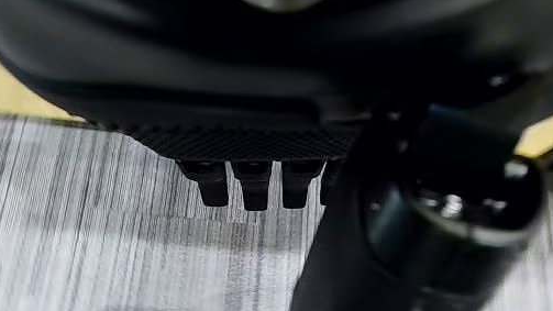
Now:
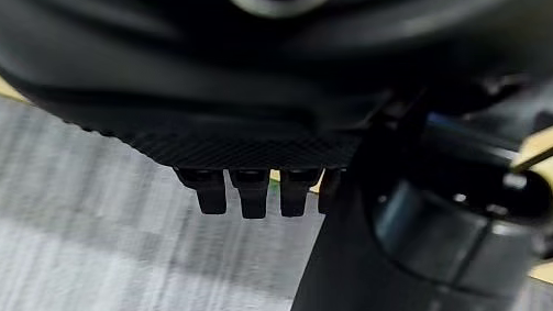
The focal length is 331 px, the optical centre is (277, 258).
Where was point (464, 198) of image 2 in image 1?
on the gripper
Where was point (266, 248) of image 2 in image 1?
hidden
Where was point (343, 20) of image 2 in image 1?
on the gripper
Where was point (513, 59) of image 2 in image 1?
on the gripper
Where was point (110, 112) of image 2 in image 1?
on the gripper
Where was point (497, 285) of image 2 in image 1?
on the gripper
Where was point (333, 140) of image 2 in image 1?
on the gripper
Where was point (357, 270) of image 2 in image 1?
on the gripper
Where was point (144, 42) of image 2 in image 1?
on the gripper
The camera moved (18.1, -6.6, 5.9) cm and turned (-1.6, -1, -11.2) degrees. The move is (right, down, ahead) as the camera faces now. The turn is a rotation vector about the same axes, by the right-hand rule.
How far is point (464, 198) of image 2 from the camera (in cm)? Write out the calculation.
Same point in image 1: it moves with the camera, so can't triangulate
Depth ≈ 4.5 cm
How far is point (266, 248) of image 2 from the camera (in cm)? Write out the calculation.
Same point in image 1: hidden, so can't triangulate
Depth ≈ 61.3 cm
